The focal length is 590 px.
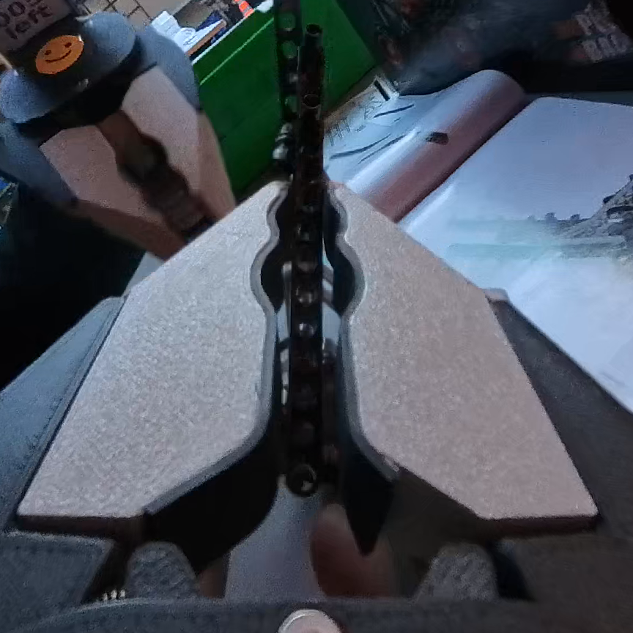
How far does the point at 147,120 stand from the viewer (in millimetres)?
243

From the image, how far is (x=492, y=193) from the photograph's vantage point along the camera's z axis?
0.290 meters

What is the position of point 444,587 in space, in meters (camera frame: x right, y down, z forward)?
(0.012, 0.026, 0.062)

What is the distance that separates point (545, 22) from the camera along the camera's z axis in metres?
0.283

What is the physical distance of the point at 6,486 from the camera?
6.9 cm

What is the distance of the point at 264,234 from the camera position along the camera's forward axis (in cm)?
11.1

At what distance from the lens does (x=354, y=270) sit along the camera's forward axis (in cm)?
10.3

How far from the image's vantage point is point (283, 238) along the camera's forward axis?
12.8cm

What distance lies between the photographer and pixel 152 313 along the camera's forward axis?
0.305ft

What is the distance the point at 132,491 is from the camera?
6.9 centimetres
